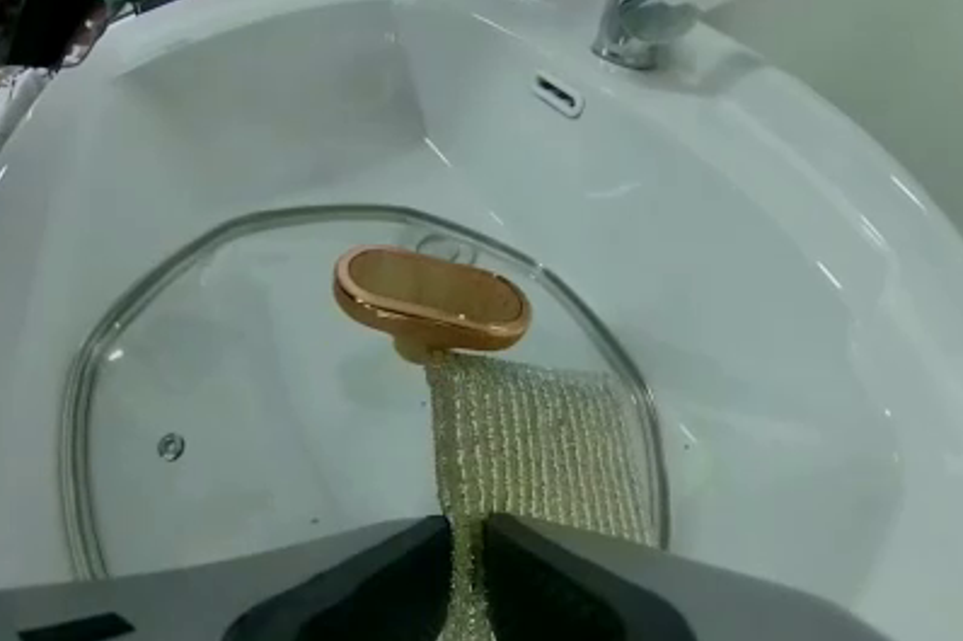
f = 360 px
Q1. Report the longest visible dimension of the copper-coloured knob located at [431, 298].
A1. 6.9 centimetres.

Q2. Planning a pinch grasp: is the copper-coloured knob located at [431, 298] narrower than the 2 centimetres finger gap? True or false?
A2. False.

